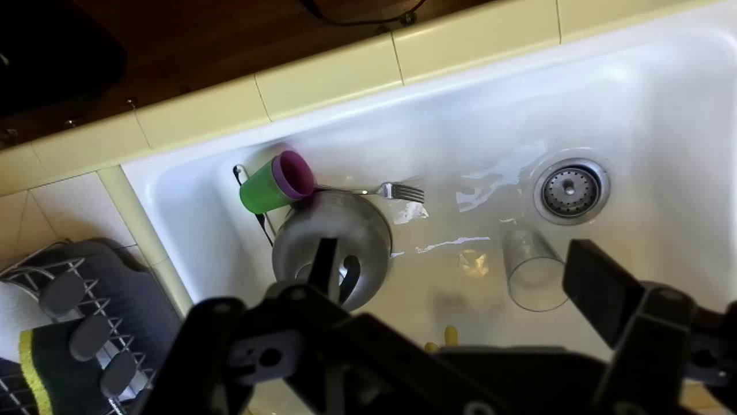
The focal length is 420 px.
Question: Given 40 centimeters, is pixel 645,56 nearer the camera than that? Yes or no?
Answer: No.

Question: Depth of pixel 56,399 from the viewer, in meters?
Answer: 0.448 meters.

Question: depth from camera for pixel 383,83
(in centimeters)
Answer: 48.4 centimeters.

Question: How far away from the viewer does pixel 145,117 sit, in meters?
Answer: 0.523 meters.

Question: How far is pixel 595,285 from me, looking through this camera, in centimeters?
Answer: 13.9 centimeters.

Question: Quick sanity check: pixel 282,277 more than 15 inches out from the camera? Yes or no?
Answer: Yes.

